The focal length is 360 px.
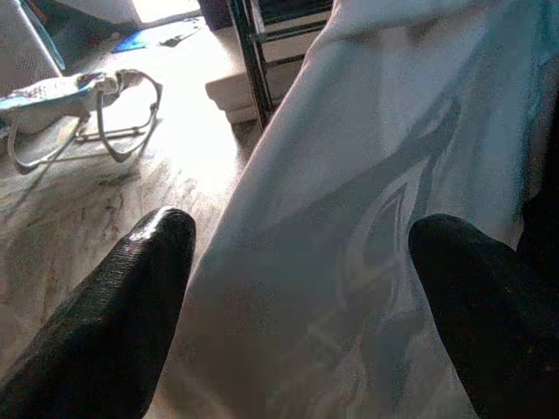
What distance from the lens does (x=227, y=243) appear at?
0.359 feet

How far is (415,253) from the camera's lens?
10.0 centimetres

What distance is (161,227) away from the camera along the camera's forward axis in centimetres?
8.4

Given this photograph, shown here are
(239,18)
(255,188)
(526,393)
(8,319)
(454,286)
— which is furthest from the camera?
(8,319)

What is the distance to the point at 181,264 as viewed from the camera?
0.295ft

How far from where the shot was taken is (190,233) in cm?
10.0

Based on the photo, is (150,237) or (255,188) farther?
(255,188)

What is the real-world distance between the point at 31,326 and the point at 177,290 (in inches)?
43.00

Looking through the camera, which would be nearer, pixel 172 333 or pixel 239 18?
pixel 172 333

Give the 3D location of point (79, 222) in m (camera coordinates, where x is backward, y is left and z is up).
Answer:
(-1.156, 0.665, -0.042)

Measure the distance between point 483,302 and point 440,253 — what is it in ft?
0.062

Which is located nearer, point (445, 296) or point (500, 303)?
point (500, 303)

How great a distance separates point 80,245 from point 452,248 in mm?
1203

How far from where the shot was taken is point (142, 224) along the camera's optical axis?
0.280ft

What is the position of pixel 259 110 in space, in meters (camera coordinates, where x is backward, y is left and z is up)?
(-0.753, 0.048, 0.211)

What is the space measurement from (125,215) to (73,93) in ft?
1.408

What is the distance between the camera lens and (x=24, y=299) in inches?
38.74

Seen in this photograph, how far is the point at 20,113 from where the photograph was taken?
109.4 cm

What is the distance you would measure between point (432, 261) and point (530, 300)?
0.029 metres

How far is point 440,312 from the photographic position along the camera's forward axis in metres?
0.086

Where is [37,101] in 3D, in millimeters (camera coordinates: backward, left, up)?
(-1097, 764, 337)

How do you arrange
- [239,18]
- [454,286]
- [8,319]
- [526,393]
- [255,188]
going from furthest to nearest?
[8,319], [239,18], [255,188], [454,286], [526,393]

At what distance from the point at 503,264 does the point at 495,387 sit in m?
0.023
